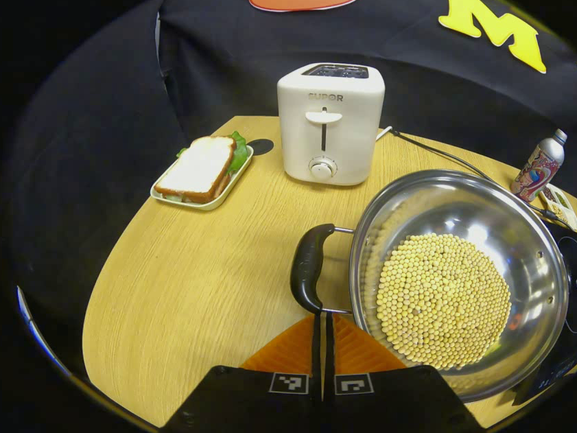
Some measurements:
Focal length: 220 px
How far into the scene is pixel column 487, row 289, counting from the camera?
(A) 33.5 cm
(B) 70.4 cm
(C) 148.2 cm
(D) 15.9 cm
(D)

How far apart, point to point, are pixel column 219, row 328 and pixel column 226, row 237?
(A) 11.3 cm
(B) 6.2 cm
(A)

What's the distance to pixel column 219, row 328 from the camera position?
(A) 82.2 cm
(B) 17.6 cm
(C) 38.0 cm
(B)

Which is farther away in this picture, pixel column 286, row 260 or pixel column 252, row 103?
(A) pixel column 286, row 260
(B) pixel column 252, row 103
(B)

